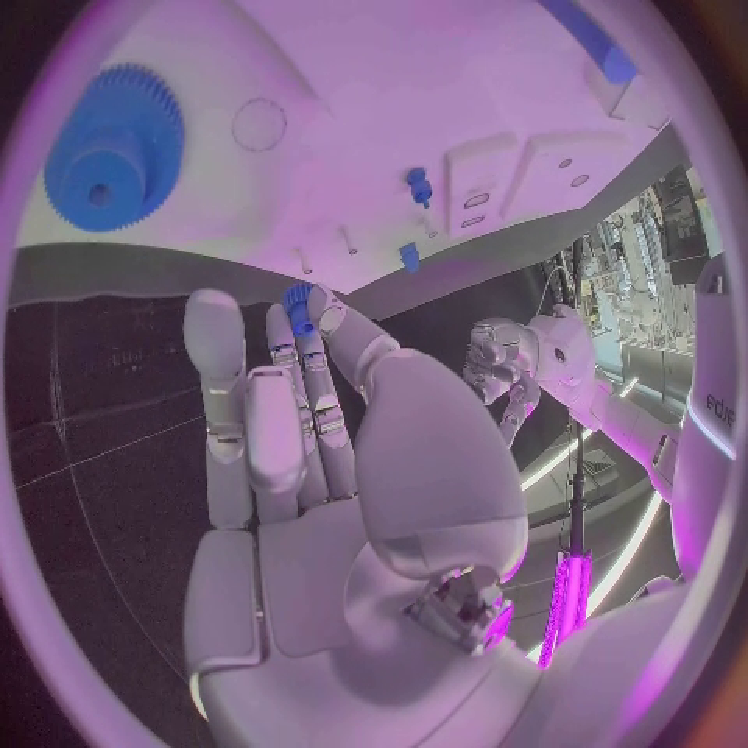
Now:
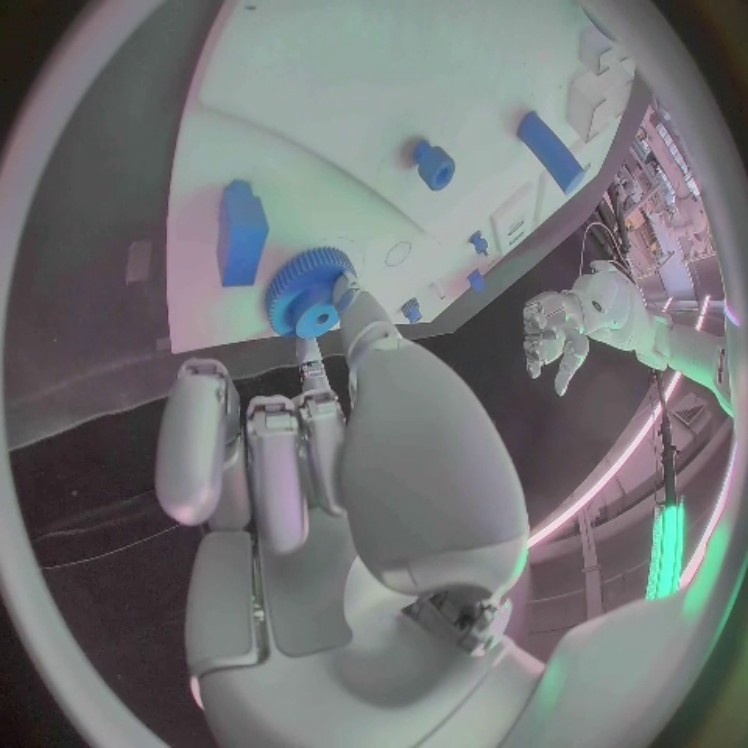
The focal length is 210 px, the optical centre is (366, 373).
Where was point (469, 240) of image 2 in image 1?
[408, 178]
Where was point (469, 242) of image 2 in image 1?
[407, 182]
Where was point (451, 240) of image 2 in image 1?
[373, 155]
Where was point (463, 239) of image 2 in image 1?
[399, 169]
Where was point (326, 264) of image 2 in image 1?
moved
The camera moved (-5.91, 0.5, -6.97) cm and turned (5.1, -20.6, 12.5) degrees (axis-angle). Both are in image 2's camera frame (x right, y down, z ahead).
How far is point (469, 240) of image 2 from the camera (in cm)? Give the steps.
Same point in image 1: (408, 178)
Lens distortion: too large to triangulate
Estimated depth ~ 18.5 cm
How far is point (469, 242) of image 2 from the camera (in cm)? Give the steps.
Same point in image 1: (407, 182)
Lens distortion: too large to triangulate
Estimated depth ~ 18.9 cm
